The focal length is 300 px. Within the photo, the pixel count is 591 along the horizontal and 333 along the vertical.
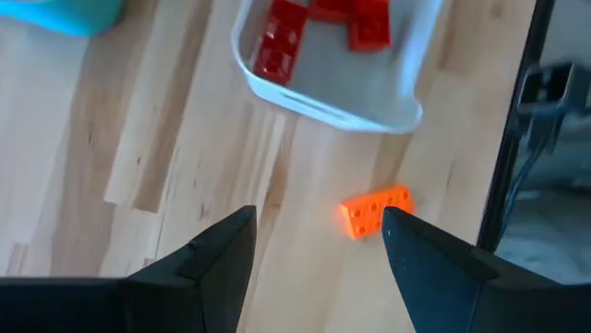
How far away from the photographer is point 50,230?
0.24m

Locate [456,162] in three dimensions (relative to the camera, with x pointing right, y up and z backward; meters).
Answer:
(0.166, 0.007, -0.310)

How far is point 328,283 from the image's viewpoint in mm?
289

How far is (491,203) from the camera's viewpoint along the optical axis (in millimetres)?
320

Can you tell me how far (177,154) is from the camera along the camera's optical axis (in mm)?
258

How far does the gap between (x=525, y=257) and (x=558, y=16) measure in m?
0.27

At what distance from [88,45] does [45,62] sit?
34 mm

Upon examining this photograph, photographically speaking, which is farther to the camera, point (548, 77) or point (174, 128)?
point (548, 77)

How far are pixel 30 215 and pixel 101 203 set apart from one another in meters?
0.05

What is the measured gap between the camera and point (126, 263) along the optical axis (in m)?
0.25

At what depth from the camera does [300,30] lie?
0.821 feet

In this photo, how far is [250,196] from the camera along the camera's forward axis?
272 mm

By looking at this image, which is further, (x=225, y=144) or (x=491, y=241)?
(x=491, y=241)

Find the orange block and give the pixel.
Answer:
[377, 212]

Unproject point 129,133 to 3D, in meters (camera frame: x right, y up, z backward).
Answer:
(-0.141, 0.030, -0.250)

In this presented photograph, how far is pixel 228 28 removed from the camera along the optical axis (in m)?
0.26

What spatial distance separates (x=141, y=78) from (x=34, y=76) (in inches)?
3.12

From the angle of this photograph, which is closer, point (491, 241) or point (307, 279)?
point (307, 279)
